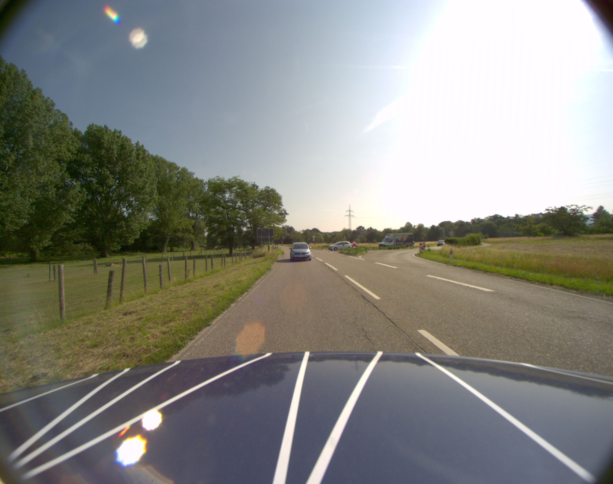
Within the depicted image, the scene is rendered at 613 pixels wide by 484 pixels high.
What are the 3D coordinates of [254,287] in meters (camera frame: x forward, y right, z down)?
(8.31, -2.05, 1.67)

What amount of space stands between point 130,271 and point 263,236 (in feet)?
51.7

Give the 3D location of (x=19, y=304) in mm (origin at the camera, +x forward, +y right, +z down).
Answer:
(9929, -13319, 2768)

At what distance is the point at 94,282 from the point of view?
56.0 feet

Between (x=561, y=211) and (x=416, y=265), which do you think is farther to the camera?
(x=561, y=211)

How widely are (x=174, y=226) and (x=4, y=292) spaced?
7025 centimetres

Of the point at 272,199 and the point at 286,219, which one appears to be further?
the point at 286,219

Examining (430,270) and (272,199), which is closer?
(430,270)

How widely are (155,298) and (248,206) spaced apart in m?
44.2

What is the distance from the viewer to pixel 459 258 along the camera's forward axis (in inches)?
660

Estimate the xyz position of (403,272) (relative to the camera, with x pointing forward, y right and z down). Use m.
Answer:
(10.67, 4.73, 1.37)

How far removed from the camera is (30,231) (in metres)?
37.5

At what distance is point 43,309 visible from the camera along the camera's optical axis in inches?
363

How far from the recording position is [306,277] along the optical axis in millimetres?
10128

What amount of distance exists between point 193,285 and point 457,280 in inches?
480

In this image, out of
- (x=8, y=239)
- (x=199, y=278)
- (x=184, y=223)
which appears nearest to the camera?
(x=199, y=278)

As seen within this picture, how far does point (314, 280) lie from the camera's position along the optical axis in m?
9.06

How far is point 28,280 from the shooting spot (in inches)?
751

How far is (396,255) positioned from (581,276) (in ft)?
49.1

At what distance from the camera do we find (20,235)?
141 ft

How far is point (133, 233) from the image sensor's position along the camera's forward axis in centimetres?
5558

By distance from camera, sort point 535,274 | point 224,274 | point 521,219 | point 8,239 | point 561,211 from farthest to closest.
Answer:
point 521,219
point 561,211
point 8,239
point 224,274
point 535,274

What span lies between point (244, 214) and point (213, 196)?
9.54 meters
